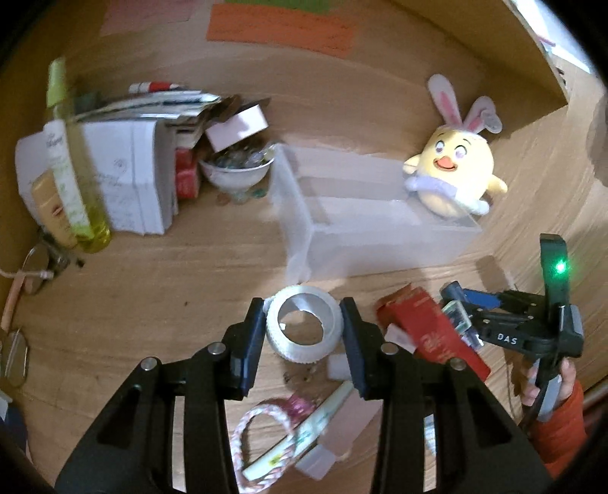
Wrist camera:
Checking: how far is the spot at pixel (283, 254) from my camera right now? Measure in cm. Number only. 25.4
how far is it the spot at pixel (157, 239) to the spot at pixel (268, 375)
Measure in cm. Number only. 18.8
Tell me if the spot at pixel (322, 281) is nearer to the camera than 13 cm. No.
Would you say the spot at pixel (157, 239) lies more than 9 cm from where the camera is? Yes.
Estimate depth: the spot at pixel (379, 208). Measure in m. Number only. 0.364
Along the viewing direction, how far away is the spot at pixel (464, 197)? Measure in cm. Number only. 30.7
